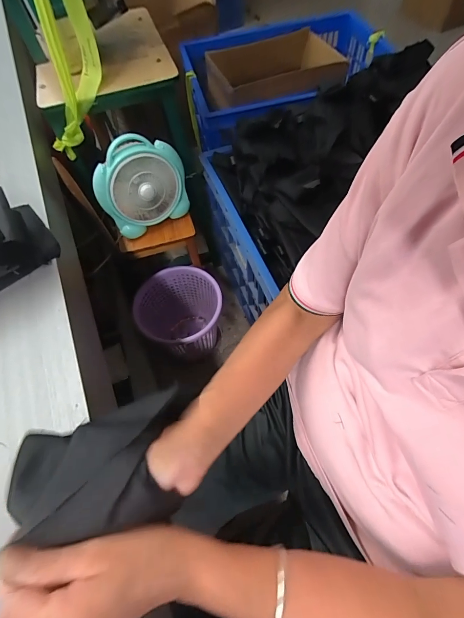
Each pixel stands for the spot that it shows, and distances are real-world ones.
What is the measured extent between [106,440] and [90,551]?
72 millimetres

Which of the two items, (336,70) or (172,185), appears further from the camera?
(336,70)

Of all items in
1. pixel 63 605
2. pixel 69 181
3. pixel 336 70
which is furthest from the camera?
pixel 336 70

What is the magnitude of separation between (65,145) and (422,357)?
91.1 cm

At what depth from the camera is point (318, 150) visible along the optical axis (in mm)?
806

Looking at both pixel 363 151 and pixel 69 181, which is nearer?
pixel 69 181

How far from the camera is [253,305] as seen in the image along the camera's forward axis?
1109 millimetres

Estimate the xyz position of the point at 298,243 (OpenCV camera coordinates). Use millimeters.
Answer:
(148, -146, 719)

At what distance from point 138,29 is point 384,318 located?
1.067m

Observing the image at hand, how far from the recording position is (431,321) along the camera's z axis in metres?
0.223

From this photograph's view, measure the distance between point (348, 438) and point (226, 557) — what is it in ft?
0.521

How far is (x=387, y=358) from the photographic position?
266mm

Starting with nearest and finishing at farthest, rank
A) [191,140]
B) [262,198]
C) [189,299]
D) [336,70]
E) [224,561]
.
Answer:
[224,561]
[262,198]
[189,299]
[336,70]
[191,140]

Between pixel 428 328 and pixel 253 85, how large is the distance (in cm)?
128.9

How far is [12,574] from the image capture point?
206 mm

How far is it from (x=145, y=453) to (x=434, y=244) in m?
0.256

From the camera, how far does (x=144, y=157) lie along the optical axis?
2.634 feet

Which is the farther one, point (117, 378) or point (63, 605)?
point (117, 378)

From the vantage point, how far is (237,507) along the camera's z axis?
17.63 inches

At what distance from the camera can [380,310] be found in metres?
0.260

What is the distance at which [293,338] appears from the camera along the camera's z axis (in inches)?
14.58

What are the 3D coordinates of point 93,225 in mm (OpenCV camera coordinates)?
(-406, -246, 942)

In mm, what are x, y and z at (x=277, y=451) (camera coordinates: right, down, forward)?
(64, 199, 449)
